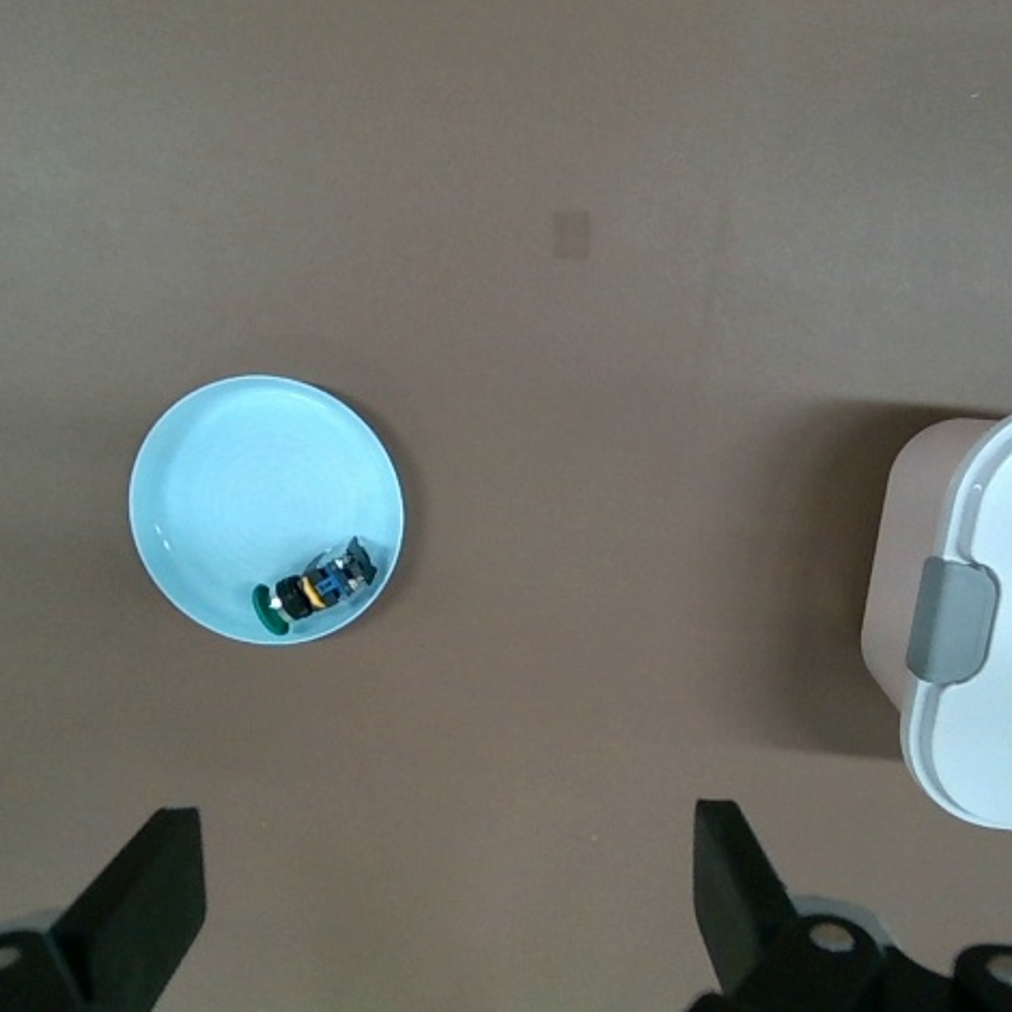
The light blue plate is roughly 18.4 centimeters across.
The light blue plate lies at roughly 56.9 centimeters from the camera.
